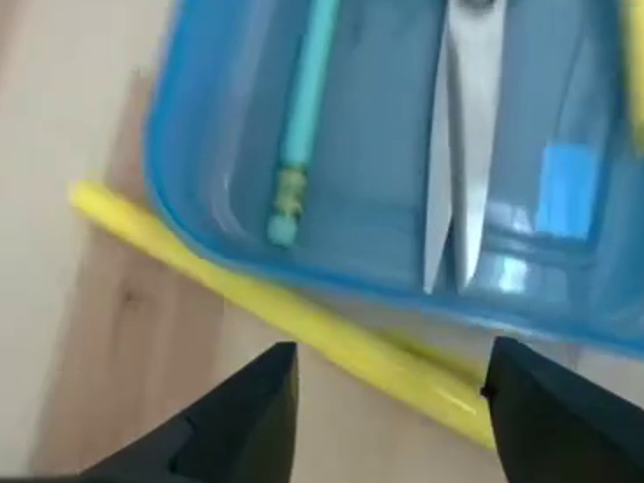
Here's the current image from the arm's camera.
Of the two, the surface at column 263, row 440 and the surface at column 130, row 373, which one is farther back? The surface at column 130, row 373.
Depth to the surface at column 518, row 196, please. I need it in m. 0.153 metres.
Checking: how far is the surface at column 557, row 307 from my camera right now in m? 0.149 metres.
